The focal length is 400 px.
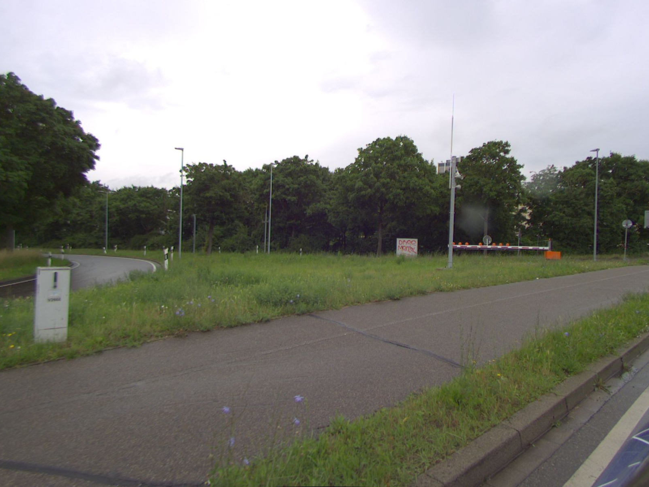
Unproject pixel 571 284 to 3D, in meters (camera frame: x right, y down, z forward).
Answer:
(7.69, 1.22, 12.59)

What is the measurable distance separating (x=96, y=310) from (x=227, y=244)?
49.5 metres

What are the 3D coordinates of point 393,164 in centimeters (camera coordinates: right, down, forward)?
(739, -815, 4320)

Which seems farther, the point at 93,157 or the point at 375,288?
the point at 93,157

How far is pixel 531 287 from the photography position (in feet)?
37.5

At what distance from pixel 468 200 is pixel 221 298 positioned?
37483mm

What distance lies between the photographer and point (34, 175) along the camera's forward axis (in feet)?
81.8

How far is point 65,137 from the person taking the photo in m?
23.4

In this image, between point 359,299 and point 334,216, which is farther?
point 334,216

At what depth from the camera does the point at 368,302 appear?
26.4ft

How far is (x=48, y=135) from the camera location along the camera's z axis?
22.4 m

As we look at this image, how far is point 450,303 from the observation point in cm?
828

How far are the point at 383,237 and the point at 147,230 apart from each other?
1934 inches

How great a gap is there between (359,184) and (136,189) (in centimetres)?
4902

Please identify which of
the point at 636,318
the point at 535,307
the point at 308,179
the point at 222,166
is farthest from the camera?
the point at 308,179

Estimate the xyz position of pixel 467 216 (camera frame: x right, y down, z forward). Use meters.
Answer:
(16.32, -2.92, 46.03)

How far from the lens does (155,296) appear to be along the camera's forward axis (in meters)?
7.61

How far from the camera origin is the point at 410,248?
4138cm

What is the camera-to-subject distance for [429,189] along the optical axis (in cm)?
3934

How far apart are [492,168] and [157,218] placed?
58.5 metres

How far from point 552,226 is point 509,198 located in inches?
363

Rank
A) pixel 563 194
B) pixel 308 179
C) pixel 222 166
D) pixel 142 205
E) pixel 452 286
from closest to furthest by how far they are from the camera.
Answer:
1. pixel 452 286
2. pixel 222 166
3. pixel 563 194
4. pixel 308 179
5. pixel 142 205

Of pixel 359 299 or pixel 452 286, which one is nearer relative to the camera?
pixel 359 299
